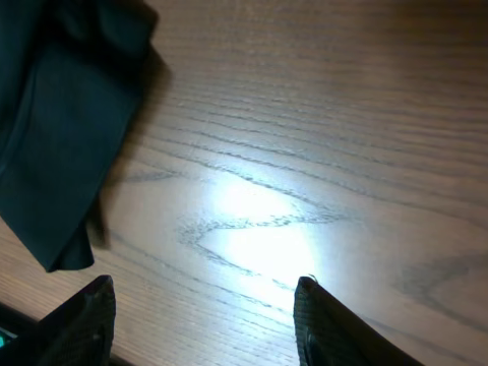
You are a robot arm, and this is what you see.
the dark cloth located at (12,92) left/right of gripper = left
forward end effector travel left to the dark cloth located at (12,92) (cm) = 13
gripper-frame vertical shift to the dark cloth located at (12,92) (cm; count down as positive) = -4
